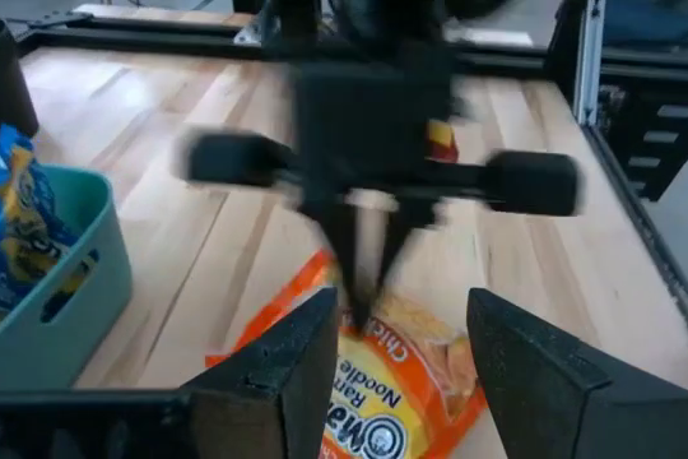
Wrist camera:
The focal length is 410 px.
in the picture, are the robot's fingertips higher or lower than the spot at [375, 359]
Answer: higher
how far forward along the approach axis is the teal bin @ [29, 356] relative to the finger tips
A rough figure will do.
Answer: 73 mm
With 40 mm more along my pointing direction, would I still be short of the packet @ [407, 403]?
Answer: yes
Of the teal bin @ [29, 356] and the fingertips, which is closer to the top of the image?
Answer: the fingertips
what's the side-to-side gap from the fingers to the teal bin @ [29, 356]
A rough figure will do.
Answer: left: 178 mm
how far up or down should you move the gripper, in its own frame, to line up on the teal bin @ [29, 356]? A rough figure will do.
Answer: down: 71 mm
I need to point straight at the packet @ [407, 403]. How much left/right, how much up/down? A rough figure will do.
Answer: right: 10 mm; down: 98 mm
